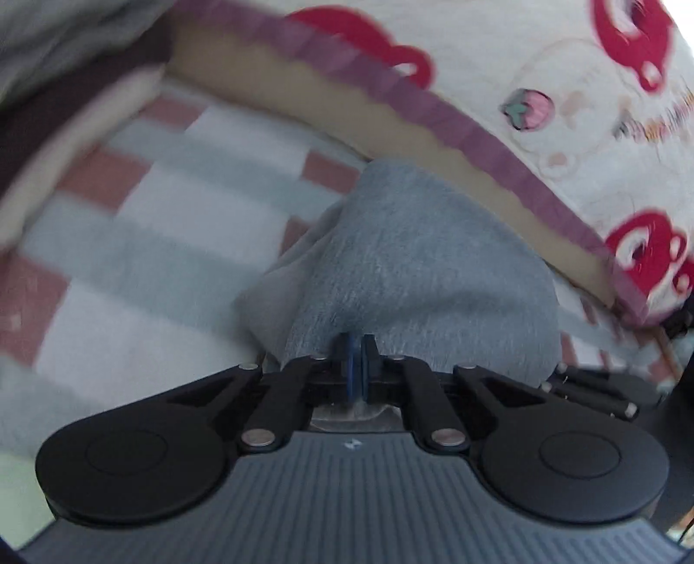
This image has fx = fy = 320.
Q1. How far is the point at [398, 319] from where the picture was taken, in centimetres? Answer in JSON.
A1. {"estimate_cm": 14.6}

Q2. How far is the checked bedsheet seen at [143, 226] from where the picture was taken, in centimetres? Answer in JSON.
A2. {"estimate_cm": 19.2}

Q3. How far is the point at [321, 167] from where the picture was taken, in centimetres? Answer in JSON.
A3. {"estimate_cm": 34.6}

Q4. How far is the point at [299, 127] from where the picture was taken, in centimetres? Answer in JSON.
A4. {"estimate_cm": 38.1}

